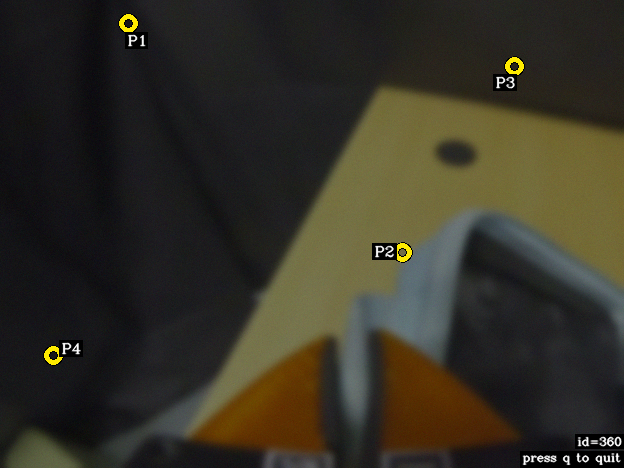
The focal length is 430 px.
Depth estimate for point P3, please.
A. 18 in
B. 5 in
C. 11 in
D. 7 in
A. 18 in

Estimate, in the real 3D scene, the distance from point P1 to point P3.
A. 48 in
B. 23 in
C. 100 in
B. 23 in

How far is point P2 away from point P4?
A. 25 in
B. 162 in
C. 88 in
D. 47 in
A. 25 in

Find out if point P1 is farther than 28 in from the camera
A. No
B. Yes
A. No

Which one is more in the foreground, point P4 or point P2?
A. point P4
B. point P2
B. point P2

